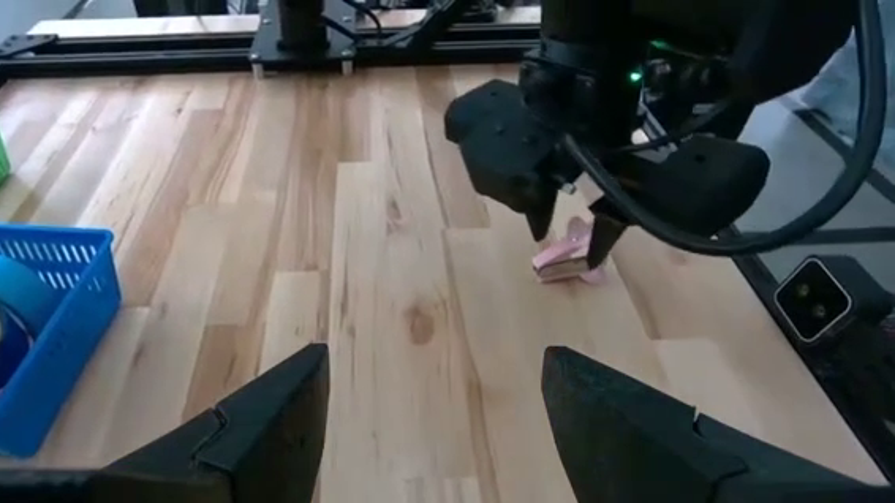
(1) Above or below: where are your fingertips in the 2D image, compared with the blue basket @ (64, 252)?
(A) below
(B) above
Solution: (A)
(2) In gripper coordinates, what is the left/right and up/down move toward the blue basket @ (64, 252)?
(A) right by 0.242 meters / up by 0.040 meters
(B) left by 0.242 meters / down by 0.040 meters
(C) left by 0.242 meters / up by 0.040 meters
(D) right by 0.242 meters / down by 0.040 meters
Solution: (B)
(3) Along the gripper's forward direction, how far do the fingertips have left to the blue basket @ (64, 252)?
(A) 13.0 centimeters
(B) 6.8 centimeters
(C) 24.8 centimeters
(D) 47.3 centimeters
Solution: (C)
